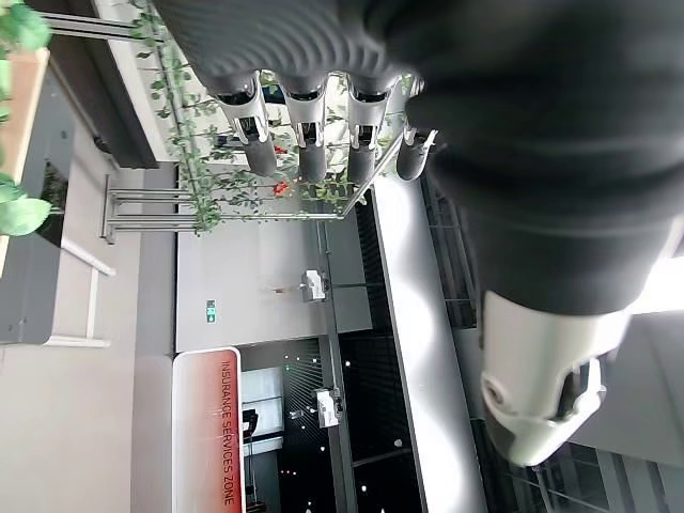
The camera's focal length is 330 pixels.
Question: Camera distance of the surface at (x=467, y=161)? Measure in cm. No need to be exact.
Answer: Looks like 6 centimetres.

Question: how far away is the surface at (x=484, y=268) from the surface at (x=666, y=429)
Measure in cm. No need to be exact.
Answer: My estimate is 208 centimetres.

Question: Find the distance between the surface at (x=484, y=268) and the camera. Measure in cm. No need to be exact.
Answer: The depth is 7 centimetres.

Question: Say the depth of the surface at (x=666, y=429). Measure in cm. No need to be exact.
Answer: I'd estimate 147 centimetres.

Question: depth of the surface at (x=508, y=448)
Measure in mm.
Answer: 92 millimetres from the camera.

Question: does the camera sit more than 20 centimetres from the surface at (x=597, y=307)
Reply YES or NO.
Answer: NO

